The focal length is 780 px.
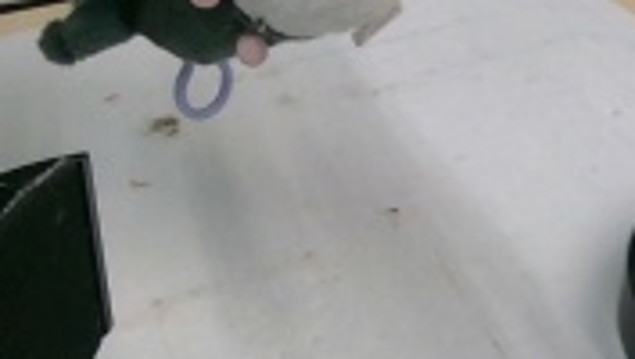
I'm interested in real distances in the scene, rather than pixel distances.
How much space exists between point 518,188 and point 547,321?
0.296 ft

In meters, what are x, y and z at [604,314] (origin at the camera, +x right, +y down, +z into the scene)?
(0.122, 0.057, 0.322)

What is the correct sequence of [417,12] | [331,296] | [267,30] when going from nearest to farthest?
[267,30]
[331,296]
[417,12]

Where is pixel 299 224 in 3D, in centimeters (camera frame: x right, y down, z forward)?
(-0.8, 2.2, 38.6)

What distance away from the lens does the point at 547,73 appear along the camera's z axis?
48.3 centimetres

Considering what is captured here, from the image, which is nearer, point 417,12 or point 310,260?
point 310,260

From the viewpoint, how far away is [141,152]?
0.446 meters

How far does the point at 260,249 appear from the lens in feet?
1.227

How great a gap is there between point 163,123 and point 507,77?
0.214 meters

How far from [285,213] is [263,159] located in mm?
50

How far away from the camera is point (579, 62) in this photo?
19.34 inches

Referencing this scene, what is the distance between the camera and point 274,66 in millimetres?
517

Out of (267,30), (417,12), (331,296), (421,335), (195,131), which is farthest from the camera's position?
(417,12)

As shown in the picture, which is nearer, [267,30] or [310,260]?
[267,30]

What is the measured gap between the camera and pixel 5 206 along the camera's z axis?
76 mm

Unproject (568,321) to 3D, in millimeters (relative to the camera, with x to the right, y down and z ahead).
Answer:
(106, 60, 321)

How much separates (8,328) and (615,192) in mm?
359

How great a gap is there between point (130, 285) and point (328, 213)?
99 millimetres

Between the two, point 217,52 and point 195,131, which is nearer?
point 217,52

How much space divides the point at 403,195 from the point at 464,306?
0.270 feet

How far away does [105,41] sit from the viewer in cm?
25.7

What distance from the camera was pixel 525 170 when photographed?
40.6cm

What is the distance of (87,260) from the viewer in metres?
0.090
